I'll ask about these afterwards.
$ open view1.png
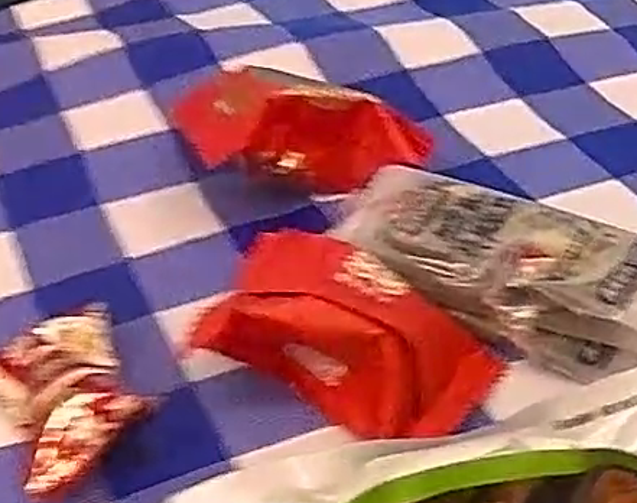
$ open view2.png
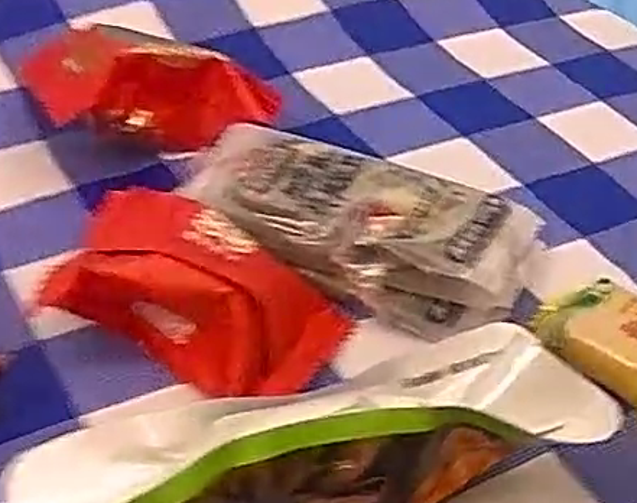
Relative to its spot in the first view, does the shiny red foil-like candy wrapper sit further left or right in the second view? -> Left.
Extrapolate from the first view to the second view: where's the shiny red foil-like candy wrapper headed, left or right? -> Left.
